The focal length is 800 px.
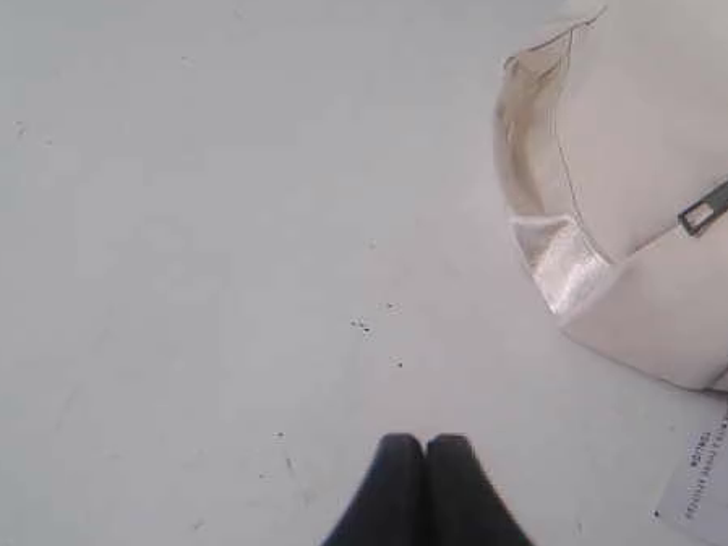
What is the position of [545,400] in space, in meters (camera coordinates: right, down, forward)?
(0.066, 0.047, 0.287)

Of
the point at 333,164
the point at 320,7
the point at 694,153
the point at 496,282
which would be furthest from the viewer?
the point at 320,7

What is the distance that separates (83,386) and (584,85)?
8.86 inches

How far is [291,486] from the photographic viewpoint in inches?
10.51

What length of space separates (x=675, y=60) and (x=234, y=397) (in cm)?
19.4

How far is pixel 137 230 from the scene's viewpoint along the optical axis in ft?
1.255

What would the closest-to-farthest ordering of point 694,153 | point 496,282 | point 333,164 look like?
point 694,153 < point 496,282 < point 333,164

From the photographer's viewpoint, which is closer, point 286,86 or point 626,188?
point 626,188

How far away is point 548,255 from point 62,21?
423mm

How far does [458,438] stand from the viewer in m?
0.277

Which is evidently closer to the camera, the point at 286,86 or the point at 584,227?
the point at 584,227

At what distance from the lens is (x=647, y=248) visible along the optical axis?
0.855 ft

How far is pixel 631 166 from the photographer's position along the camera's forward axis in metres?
0.276

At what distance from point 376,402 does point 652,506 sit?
10.0 centimetres

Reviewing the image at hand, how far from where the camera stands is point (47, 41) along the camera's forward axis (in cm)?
55.2

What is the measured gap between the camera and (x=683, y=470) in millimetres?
260

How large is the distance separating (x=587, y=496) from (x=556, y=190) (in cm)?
11.7

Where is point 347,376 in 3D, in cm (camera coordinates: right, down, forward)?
(-0.6, 3.9, 30.3)

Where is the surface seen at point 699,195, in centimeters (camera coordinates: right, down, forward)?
(10.5, -2.4, 24.5)

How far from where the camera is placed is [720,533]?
242mm

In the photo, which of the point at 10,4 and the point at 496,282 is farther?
the point at 10,4

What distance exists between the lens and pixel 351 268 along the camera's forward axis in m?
0.351

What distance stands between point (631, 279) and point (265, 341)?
0.143 metres
